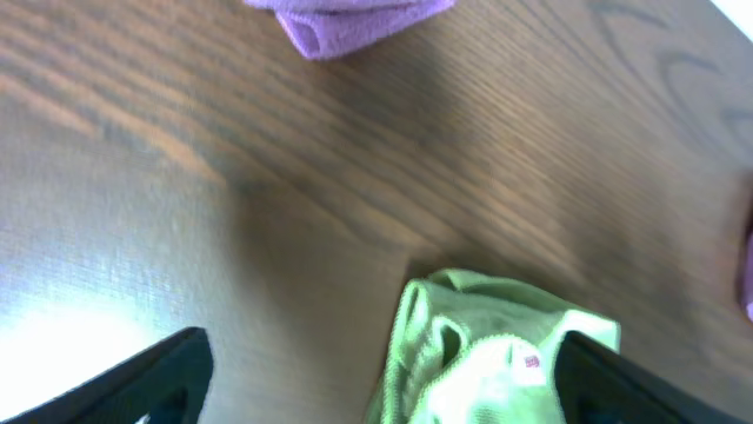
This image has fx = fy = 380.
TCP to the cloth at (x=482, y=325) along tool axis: 7.8 cm
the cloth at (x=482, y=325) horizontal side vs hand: right
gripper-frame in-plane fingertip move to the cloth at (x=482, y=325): right by 5.3 cm, then down by 6.4 cm
